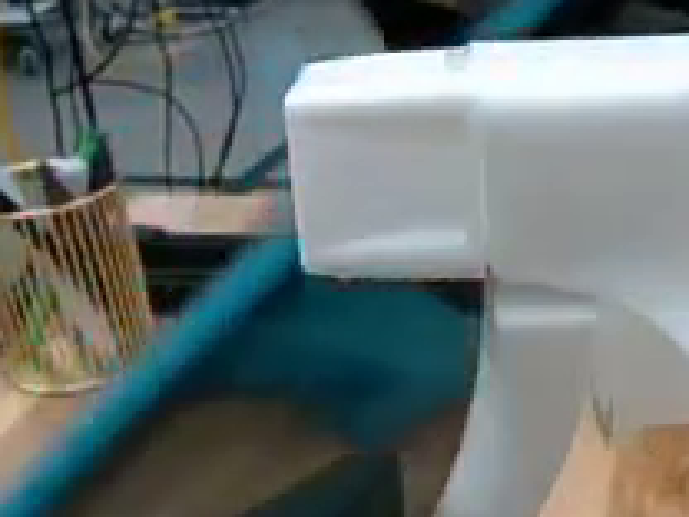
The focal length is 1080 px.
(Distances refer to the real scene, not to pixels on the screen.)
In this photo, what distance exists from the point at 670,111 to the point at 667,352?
2.0 cm

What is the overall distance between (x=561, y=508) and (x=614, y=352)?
0.391 m

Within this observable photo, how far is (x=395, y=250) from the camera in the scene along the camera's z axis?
93 millimetres

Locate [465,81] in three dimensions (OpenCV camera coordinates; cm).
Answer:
(1.0, -1.4, 8.9)

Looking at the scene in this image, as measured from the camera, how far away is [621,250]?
0.086 m

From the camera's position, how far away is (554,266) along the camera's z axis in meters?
0.088

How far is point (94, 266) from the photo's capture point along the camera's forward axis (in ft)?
2.016

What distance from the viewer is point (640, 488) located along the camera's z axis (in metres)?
0.461

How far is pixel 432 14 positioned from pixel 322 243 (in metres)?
0.214

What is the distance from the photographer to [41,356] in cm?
62.7

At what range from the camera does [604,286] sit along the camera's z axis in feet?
0.286

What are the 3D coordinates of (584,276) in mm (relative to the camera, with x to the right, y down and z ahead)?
(20, 1, 87)

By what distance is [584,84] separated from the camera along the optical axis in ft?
0.276

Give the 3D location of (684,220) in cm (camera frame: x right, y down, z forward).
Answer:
(2.7, -0.3, 8.3)

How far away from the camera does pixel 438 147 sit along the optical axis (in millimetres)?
89
